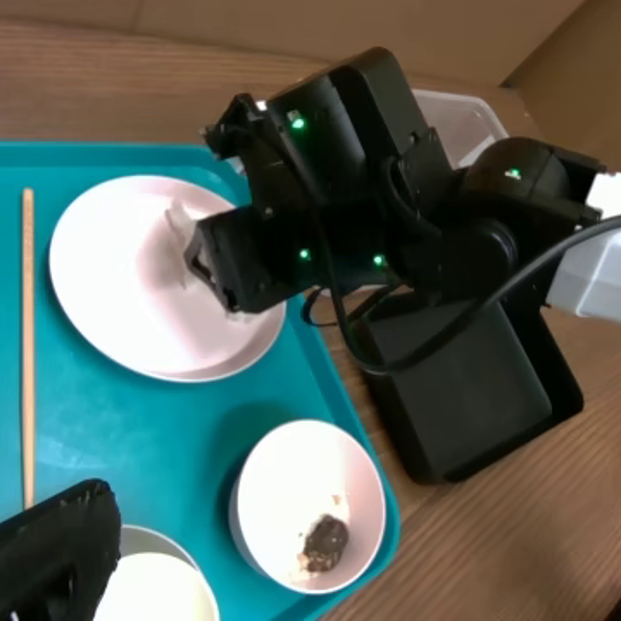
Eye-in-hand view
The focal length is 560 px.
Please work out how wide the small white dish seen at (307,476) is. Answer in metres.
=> 0.120
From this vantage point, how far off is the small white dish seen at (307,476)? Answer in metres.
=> 0.443
